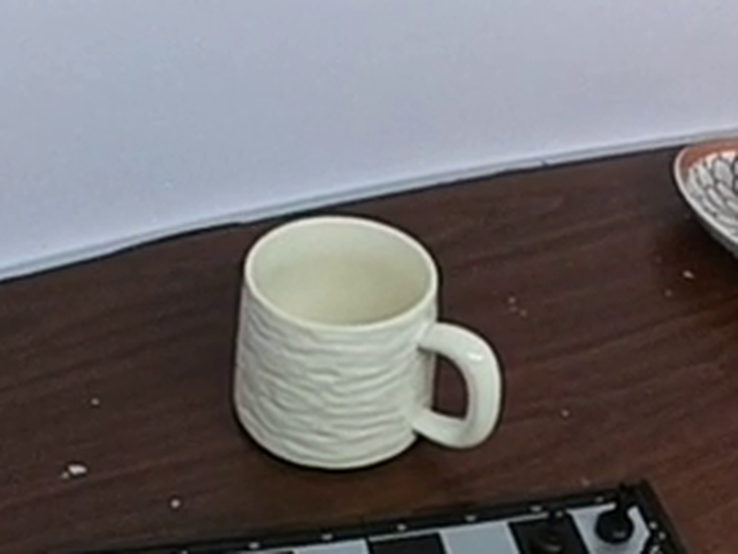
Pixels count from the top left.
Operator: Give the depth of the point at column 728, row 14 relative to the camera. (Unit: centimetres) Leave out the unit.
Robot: 76.6
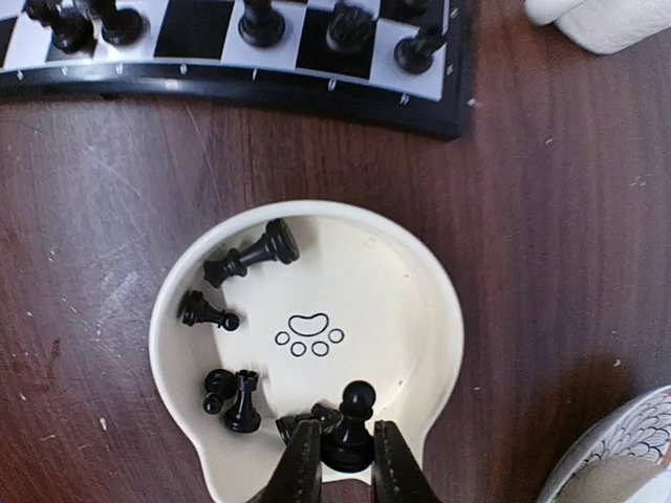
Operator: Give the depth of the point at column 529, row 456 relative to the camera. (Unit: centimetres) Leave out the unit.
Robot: 20.8
